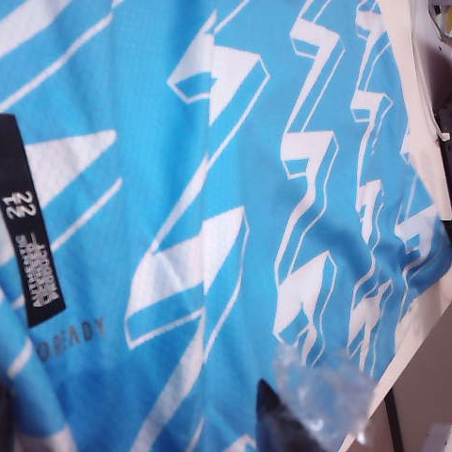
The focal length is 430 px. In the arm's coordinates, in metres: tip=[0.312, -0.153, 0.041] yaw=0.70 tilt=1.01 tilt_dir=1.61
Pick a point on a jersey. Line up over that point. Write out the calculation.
Jersey: pixel (172, 188)
Going straight down, the gripper lands at: (87, 389)
Offset right in the image ≈ 0.021 m
Offset up in the image ≈ 0.056 m
Image right, in the arm's axes = (cos(yaw), sin(yaw)) = (cos(0.70), sin(0.70)) = (0.765, 0.644)
Image up, in the arm's axes = (-sin(yaw), cos(yaw)) = (-0.644, 0.765)
Move = offset right × image right + offset up × image up = 0.021 × (0.765, 0.644) + 0.056 × (-0.644, 0.765) = (-0.020, 0.056) m
New position = tip + move = (0.312, -0.153) + (-0.020, 0.056) = (0.292, -0.097) m
Length of the move = √((-0.020)² + 0.056²) = 0.059 m
Lined up before moving (within 0.02 m)? 0.059 ≥ 0.02, so no
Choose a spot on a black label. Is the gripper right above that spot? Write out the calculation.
Black label: pixel (17, 217)
Going straight down, the gripper lands at: (87, 389)
Offset right in the image ≈ -0.025 m
Offset up in the image ≈ 0.039 m
Image right, in the arm's axes = (cos(yaw), sin(yaw)) = (cos(0.70), sin(0.70)) = (0.765, 0.644)
Image up, in the arm's axes = (-sin(yaw), cos(yaw)) = (-0.644, 0.765)
Move = offset right × image right + offset up × image up = -0.025 × (0.765, 0.644) + 0.039 × (-0.644, 0.765) = (-0.044, 0.014) m
New position = tip + move = (0.312, -0.153) + (-0.044, 0.014) = (0.268, -0.139) m
Length of the move = √((-0.044)² + 0.014²) = 0.046 m
Lined up (within 0.02 m)? 0.046 ≥ 0.02, so no
